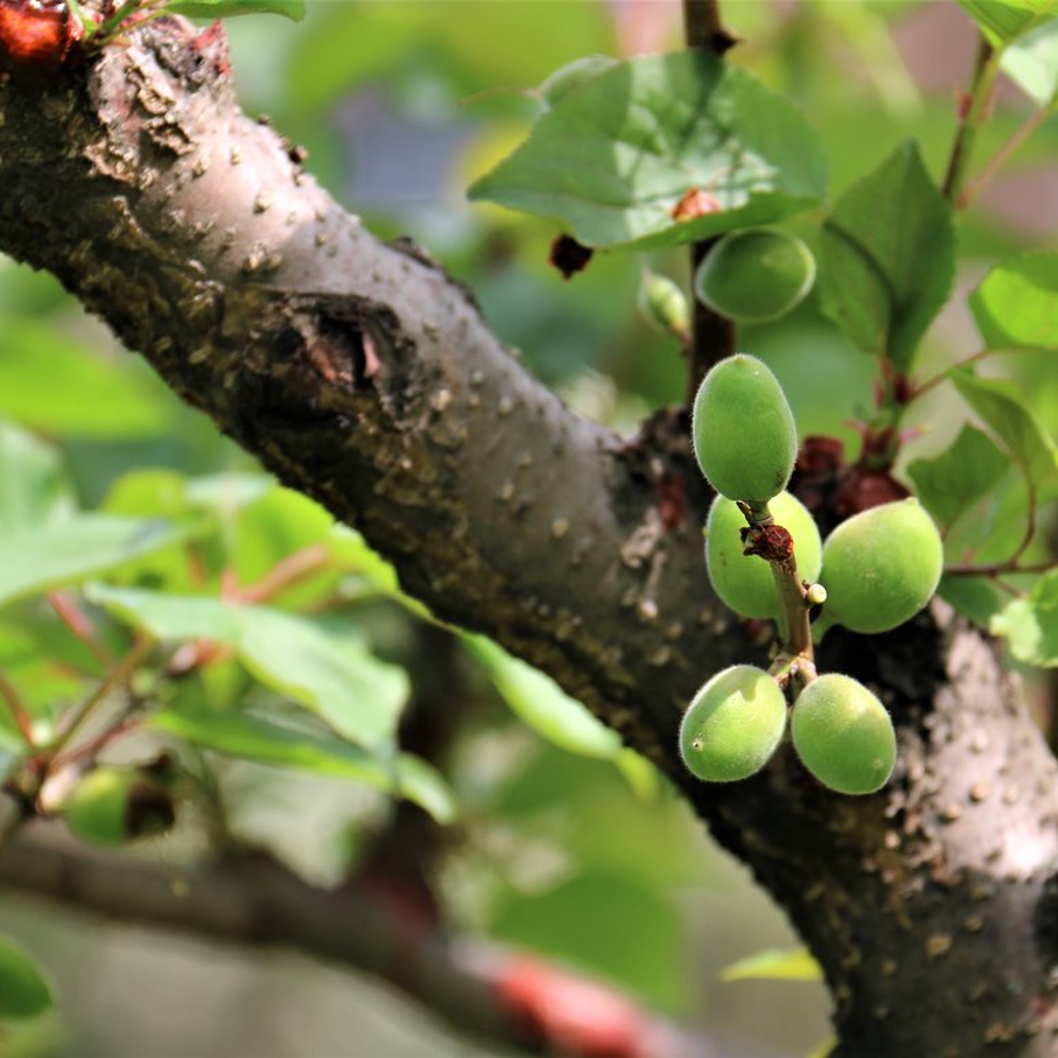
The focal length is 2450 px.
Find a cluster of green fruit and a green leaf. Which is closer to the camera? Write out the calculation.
Cluster of green fruit: pixel (819, 574), depth ≈ 45.5 cm
Green leaf: pixel (661, 156), depth ≈ 51.2 cm
Compare the depths: 45.5 < 51.2
Answer: cluster of green fruit
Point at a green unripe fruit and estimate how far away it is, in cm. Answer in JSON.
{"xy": [744, 432], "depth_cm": 41.3}
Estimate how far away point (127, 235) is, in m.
0.470
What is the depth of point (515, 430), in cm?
50.9
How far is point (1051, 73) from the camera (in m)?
0.537
